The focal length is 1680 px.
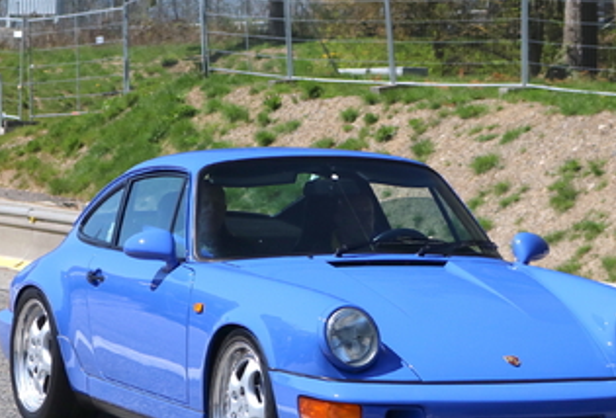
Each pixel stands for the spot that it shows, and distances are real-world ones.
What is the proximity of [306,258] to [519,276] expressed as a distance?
90 centimetres

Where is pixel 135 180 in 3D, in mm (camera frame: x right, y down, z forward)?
(-799, -130, 7929)

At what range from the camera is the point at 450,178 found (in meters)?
20.1

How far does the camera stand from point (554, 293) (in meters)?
6.82

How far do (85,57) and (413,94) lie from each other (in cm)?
1124

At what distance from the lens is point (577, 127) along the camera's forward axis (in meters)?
19.6

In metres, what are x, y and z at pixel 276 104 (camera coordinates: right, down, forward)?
(-0.45, -1.52, 24.71)

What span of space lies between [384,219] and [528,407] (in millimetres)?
1511

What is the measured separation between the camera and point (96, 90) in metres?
31.6

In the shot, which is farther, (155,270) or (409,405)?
(155,270)

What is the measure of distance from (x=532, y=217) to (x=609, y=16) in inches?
151

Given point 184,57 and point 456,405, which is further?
point 184,57

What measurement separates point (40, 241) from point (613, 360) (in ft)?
39.0

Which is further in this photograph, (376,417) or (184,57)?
(184,57)

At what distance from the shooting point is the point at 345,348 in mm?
6090

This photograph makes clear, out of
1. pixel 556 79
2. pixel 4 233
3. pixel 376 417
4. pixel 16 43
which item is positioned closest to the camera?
pixel 376 417

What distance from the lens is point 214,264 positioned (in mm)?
6938

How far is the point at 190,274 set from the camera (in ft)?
22.8

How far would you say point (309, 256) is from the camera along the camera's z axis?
699 cm

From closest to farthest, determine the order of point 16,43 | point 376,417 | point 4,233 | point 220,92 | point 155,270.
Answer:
point 376,417
point 155,270
point 4,233
point 220,92
point 16,43

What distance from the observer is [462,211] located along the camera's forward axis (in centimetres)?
753

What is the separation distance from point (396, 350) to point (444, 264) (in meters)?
0.95

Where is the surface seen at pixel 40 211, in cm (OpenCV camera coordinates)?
(-272, 3, 1742)
